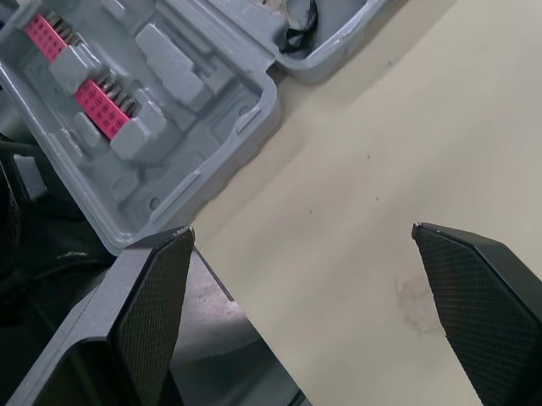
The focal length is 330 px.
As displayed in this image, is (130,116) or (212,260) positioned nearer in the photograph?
(212,260)

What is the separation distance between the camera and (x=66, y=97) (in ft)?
0.71

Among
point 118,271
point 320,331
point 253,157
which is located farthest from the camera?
point 253,157

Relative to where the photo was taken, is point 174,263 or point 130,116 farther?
point 130,116

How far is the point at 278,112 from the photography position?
0.16 metres

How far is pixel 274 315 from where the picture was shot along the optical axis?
0.527 feet

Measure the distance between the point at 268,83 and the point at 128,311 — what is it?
0.423ft

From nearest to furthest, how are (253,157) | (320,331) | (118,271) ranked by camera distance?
1. (118,271)
2. (320,331)
3. (253,157)

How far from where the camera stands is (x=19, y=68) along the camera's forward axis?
0.768 feet

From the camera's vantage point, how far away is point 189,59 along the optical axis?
0.599 feet

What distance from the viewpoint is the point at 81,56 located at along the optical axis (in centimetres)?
20.5

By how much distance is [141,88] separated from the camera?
0.662 feet

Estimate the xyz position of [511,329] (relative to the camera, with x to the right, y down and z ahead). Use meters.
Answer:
(0.045, 0.024, 0.062)

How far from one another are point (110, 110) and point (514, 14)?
0.694 feet

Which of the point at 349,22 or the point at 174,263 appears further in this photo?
the point at 349,22

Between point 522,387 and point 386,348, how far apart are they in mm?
90

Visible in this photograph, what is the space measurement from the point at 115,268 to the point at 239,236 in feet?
0.34

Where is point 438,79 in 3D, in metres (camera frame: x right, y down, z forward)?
(0.078, -0.058, 0.157)

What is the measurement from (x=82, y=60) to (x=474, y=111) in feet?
0.72

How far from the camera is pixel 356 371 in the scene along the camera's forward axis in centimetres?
14.7

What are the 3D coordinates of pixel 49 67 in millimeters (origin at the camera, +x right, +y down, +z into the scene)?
(-143, -86, 210)

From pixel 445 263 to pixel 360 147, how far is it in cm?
8.7

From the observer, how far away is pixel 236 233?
173 millimetres
